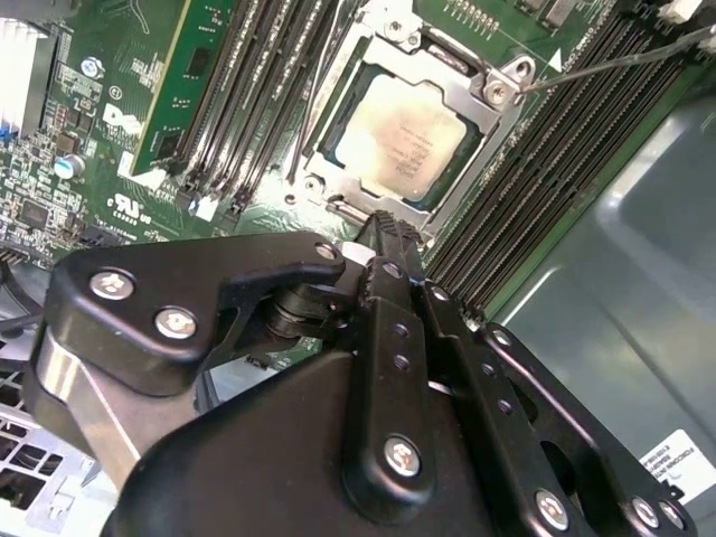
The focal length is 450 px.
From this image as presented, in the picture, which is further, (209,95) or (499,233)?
(499,233)

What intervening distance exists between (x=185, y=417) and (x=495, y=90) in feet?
0.528

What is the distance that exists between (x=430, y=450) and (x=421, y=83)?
0.468 ft

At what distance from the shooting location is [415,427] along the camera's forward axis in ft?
0.226

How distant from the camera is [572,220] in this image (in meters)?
0.202

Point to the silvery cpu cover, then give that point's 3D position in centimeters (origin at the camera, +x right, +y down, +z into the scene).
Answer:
(386, 34), at (1.1, -8.6, 16.3)

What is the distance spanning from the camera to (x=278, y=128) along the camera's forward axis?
0.183 meters

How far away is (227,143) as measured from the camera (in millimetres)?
186

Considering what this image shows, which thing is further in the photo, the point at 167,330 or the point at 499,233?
the point at 499,233

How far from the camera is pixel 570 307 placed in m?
0.185

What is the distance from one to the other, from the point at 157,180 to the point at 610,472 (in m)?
0.173

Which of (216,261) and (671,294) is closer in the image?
(216,261)

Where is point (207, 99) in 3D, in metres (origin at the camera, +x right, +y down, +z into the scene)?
(-0.059, -0.067, 0.176)

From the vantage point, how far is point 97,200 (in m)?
0.202

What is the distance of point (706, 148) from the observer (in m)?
0.161

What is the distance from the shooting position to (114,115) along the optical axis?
0.603ft

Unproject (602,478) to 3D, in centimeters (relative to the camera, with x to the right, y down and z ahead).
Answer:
(4.8, 4.1, 8.5)
